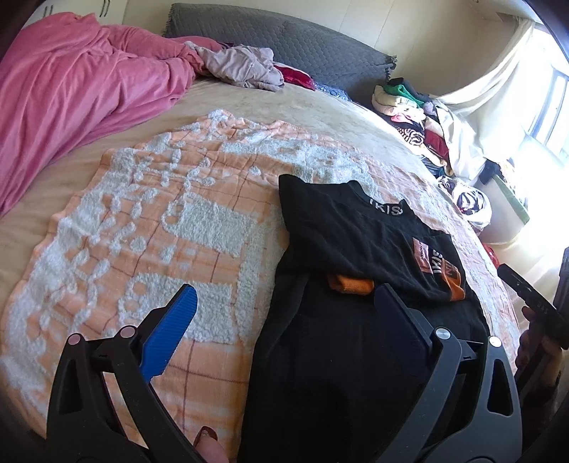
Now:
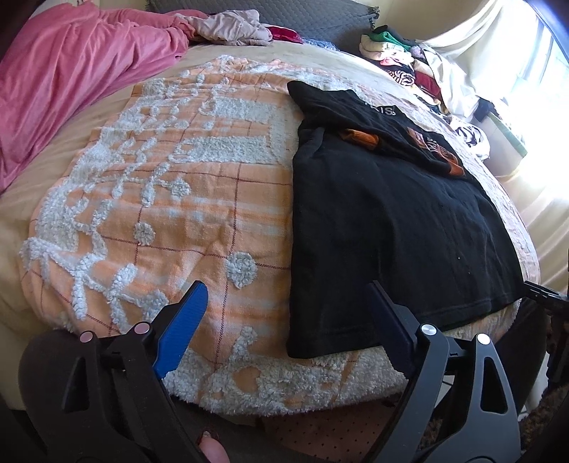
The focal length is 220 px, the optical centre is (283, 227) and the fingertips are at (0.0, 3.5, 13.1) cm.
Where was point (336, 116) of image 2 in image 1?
[326, 257]
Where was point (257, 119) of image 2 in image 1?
[228, 248]
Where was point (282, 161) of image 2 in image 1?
[246, 335]
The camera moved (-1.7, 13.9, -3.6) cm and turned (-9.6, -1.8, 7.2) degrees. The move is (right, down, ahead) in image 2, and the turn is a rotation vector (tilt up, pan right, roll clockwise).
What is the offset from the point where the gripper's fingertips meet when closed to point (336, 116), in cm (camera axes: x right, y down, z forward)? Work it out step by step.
Match in image 1: (326, 257)
Lens distortion: too large to triangulate
Depth by eye ≈ 26.8 cm
Right of the camera ≈ 7.2 cm
Down from the camera ≈ -15.1 cm
From the fingertips = (right, down, depth) - fingertips = (7.2, -15.1, 26.8) - (0.0, 3.5, 13.1) = (7.2, -18.6, 13.7) cm
Would the fingertips close on that exact spot? no
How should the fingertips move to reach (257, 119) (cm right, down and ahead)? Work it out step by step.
Match in image 1: (228, 248)
Lens distortion: too large to triangulate
Depth by eye ≈ 27.7 cm
Right of the camera ≈ -3.6 cm
Down from the camera ≈ -14.8 cm
From the fingertips = (right, down, depth) - fingertips = (-3.6, -14.8, 27.7) - (0.0, 3.5, 13.1) = (-3.6, -18.3, 14.6) cm
Would the fingertips close on that exact spot? no
